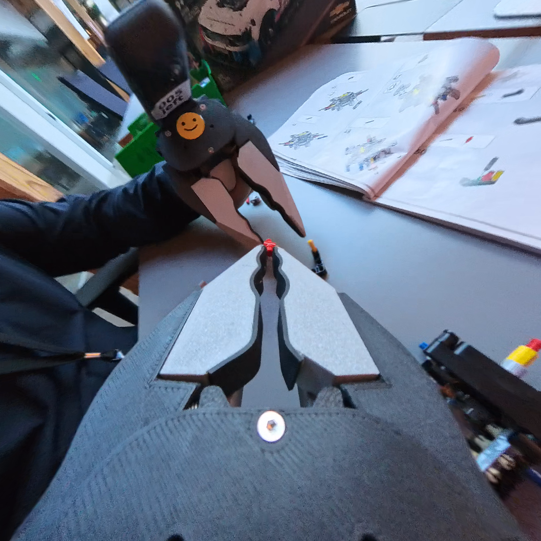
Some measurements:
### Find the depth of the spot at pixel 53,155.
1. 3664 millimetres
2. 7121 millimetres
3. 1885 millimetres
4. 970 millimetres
1

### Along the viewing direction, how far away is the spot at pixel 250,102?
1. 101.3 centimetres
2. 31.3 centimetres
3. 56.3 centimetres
3

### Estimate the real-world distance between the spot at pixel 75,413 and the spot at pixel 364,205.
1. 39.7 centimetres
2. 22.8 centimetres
1

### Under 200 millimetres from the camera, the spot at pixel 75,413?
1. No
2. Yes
1

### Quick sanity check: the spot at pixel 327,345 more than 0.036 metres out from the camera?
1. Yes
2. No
1

